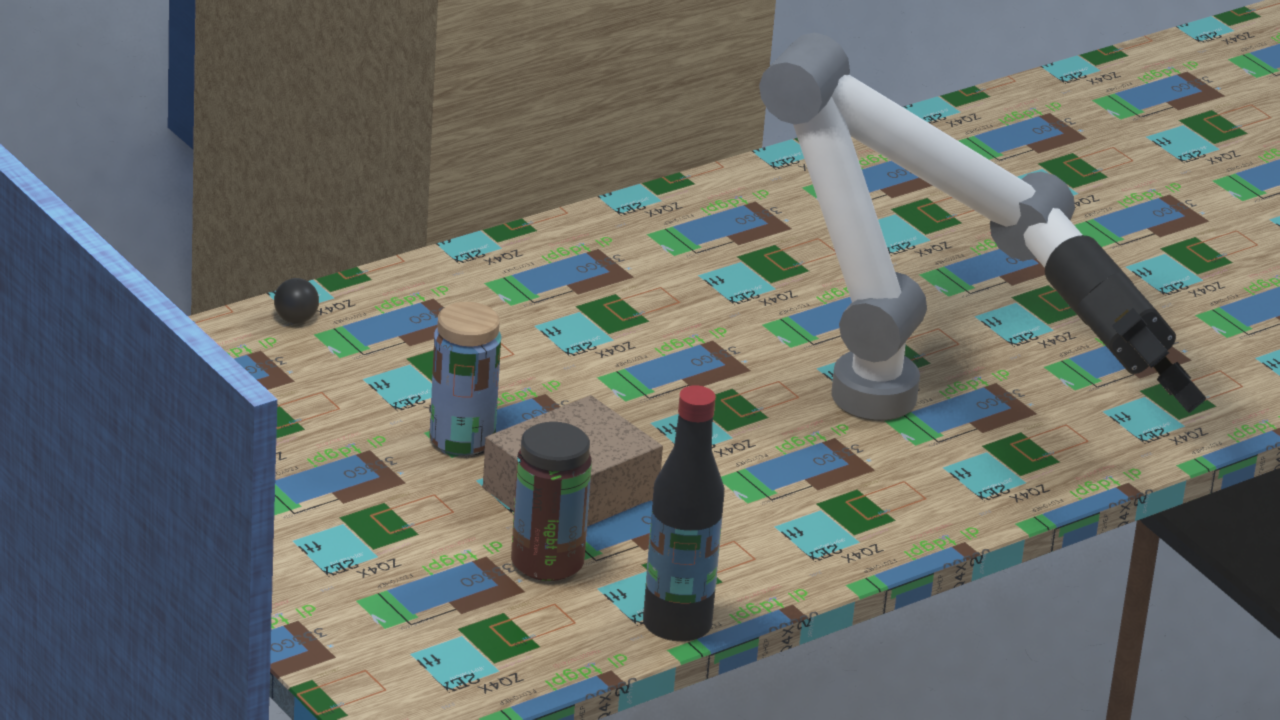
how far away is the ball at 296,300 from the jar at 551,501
0.46 metres
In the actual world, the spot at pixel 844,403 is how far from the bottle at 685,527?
0.42 metres
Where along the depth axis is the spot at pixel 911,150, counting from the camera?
3.95 metres
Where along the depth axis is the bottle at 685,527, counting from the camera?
3.62 metres
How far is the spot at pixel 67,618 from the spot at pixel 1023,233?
0.99 metres
